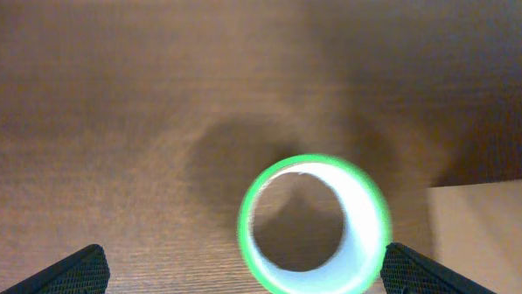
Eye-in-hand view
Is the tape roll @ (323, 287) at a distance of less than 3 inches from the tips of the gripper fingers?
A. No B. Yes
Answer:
A.
